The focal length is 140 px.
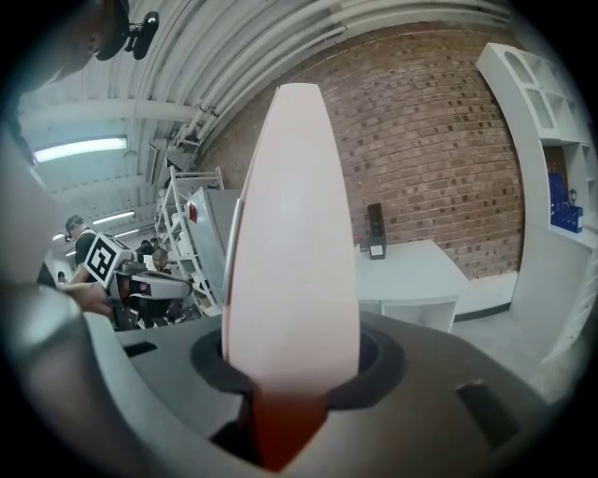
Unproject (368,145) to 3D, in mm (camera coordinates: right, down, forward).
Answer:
(483, -639, 813)

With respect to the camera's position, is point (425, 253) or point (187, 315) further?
point (187, 315)

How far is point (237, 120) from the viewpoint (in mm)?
1317

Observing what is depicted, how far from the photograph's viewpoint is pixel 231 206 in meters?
1.155

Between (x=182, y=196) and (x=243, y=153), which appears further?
(x=243, y=153)

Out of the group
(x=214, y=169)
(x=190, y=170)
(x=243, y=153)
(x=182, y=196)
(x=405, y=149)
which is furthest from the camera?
(x=190, y=170)

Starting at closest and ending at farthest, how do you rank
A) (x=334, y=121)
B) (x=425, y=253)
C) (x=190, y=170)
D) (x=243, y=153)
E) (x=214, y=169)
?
(x=425, y=253) → (x=334, y=121) → (x=243, y=153) → (x=214, y=169) → (x=190, y=170)

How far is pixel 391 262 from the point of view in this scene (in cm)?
67.9

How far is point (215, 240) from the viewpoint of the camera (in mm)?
979

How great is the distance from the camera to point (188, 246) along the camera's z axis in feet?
4.068

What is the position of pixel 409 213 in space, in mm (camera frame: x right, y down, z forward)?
(749, -163, 801)

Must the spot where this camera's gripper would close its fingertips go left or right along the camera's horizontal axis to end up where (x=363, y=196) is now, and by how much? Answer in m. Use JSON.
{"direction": "right", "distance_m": 0.467}

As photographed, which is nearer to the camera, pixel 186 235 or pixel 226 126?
pixel 186 235

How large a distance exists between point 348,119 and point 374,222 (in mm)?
780

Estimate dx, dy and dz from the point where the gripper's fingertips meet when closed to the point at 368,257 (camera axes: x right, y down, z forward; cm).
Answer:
(45.1, 7.3, 73.0)

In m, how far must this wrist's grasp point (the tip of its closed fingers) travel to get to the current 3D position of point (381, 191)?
1.020

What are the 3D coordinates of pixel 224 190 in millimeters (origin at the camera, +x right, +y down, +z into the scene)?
(-645, -407, 1116)

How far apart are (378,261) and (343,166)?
2.315 ft

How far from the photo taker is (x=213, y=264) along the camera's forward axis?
1113 millimetres

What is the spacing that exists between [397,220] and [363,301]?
2.172 ft

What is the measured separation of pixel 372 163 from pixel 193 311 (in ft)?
9.635

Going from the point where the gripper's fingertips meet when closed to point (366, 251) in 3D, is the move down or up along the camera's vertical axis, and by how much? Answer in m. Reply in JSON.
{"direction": "down", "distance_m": 0.046}

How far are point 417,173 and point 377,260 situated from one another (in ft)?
2.085

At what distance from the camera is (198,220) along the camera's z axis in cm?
104.6

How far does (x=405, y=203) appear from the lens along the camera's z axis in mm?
797

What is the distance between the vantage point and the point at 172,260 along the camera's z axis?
6.831 feet

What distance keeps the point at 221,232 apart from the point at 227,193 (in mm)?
369
